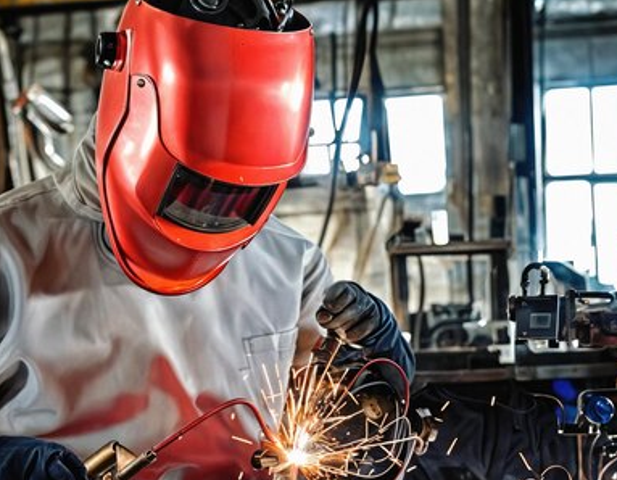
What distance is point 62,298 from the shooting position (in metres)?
2.19

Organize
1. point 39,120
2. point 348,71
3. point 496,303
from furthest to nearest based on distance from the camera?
point 348,71 → point 39,120 → point 496,303

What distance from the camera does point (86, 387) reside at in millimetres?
2189

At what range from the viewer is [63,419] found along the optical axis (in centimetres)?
217

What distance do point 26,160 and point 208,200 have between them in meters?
6.12

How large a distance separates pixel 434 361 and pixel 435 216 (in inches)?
199

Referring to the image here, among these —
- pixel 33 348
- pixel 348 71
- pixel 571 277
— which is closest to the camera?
pixel 33 348

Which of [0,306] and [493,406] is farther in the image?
[493,406]

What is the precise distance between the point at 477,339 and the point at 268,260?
301 cm

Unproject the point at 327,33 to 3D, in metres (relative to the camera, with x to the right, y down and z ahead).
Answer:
(0.14, -1.55, 9.65)

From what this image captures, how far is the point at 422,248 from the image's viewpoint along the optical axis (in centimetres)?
526

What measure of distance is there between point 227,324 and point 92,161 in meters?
0.39

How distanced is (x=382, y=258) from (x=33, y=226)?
752cm

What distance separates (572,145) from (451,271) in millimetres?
1386

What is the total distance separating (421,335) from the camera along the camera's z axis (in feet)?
18.7

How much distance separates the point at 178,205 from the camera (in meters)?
2.15

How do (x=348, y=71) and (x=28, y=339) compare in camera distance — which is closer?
(x=28, y=339)

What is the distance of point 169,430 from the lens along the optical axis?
2235mm

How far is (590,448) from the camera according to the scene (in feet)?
8.76

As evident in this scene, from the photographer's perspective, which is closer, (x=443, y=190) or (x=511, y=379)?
(x=511, y=379)

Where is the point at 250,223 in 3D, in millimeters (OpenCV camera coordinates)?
(-99, -29, 2186)

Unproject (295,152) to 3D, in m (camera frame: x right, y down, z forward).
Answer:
(-0.02, -0.15, 2.15)

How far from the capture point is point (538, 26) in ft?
32.3
